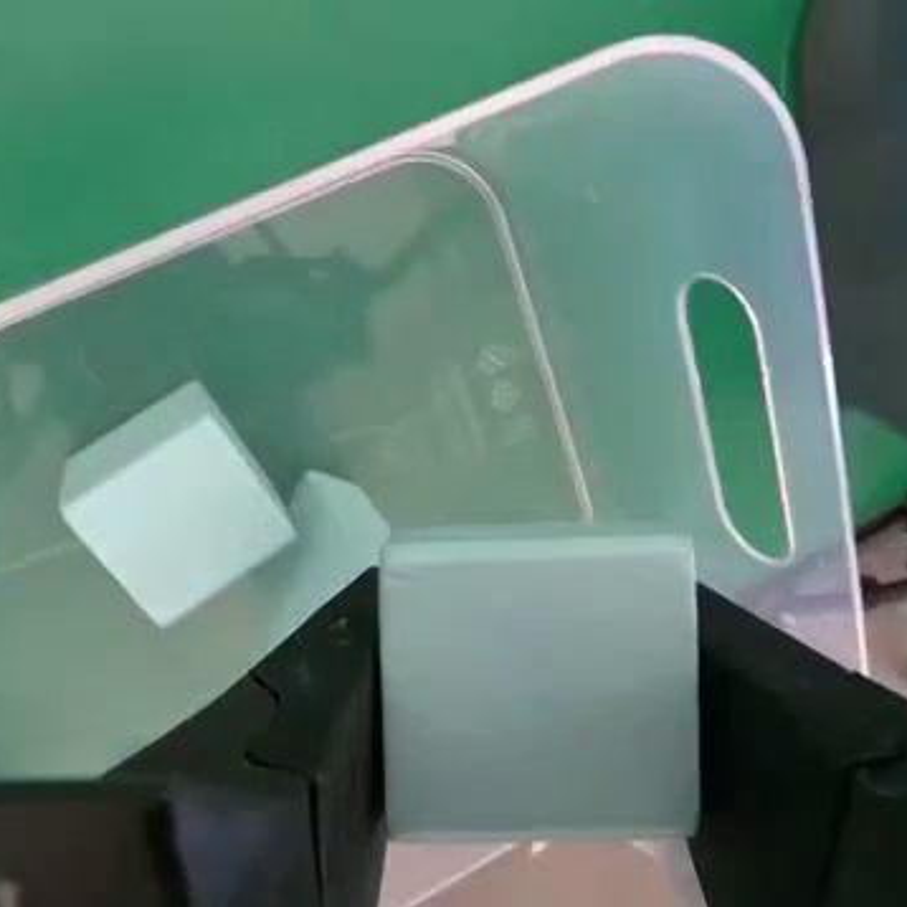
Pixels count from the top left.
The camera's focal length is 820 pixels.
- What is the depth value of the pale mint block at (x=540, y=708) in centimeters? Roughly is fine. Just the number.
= 8
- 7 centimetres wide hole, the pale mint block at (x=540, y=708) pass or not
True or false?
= true
